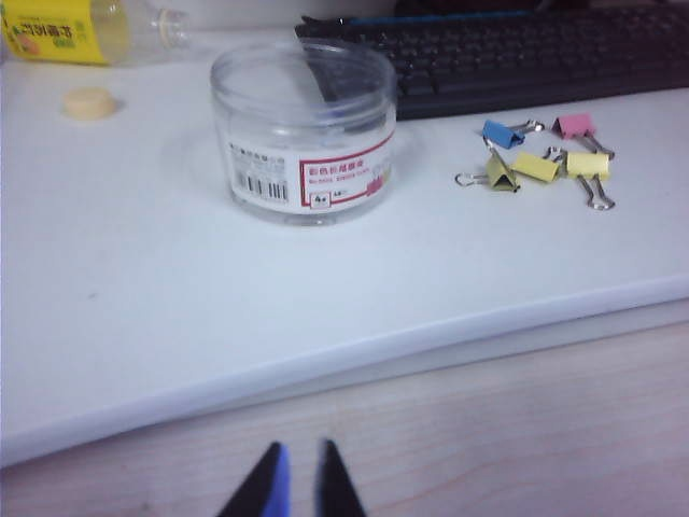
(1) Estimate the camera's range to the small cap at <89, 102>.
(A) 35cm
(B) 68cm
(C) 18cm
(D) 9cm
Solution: (A)
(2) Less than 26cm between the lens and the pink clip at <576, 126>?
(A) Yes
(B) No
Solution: (B)
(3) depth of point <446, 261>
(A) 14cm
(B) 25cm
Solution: (B)
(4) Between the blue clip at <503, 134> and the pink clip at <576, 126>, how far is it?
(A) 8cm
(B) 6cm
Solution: (B)
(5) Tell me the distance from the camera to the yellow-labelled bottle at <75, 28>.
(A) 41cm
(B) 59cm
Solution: (A)
